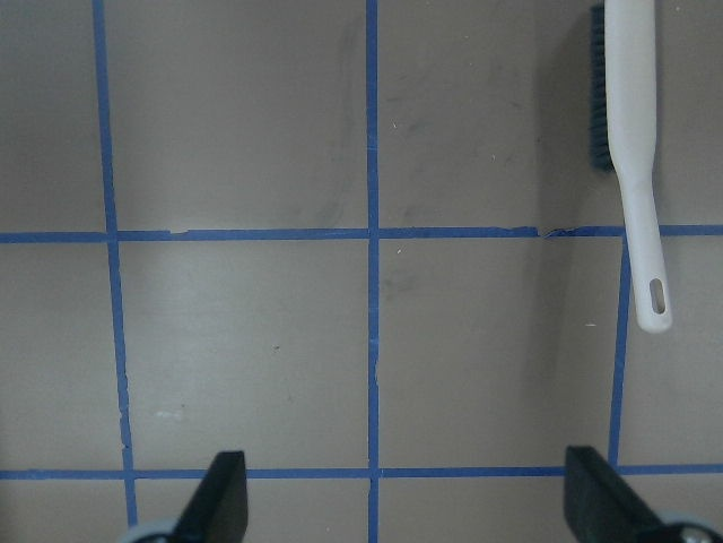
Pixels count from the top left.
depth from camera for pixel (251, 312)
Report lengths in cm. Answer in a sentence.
Its depth is about 50.1 cm.

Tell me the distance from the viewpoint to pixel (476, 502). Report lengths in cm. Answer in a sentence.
I'd say 52.8 cm.

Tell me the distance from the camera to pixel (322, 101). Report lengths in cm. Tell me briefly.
About 47.2 cm.

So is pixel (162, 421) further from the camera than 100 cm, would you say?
No

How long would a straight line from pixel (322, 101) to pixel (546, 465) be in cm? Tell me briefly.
Roughly 41.5 cm in a straight line.

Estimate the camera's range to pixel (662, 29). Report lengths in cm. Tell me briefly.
Around 46.3 cm.

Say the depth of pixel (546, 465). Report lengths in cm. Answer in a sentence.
The camera is 52.2 cm from pixel (546, 465).

